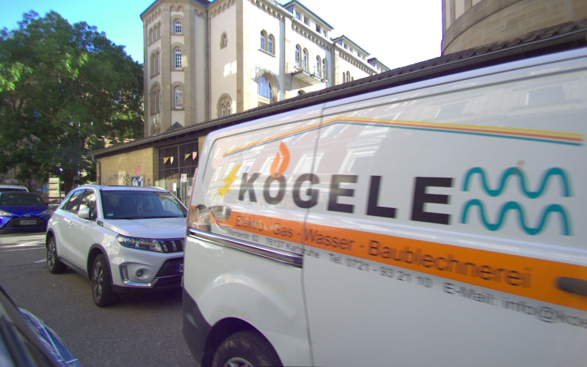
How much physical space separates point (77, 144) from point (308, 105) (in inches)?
1016

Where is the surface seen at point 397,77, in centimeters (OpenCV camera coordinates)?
(46, -43, 129)

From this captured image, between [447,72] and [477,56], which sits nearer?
[477,56]

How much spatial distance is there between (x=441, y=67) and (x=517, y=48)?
25 centimetres

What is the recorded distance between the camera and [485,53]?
1.07 m

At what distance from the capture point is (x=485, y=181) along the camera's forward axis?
1014 millimetres

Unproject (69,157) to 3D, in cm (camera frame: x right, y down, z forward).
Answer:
(-1440, -163, 2003)

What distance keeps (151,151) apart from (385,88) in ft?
43.3

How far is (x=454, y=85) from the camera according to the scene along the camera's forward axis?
113 centimetres

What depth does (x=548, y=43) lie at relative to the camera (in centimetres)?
104

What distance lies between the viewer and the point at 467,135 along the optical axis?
1039mm

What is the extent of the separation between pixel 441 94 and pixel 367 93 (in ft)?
1.15

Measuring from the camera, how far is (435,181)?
116 cm

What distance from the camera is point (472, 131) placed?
111 cm

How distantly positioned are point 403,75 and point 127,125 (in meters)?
30.7

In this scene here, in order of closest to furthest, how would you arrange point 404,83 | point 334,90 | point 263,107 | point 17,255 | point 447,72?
point 447,72 < point 404,83 < point 334,90 < point 263,107 < point 17,255

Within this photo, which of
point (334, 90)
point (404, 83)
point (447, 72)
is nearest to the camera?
point (447, 72)

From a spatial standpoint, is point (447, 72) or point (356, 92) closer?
point (447, 72)

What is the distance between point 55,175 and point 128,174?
10623 millimetres

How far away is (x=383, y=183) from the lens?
130 cm

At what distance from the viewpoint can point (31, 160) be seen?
69.2 ft

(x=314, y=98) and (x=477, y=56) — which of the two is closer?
(x=477, y=56)

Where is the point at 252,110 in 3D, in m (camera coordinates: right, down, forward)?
(-0.20, -0.39, 1.71)
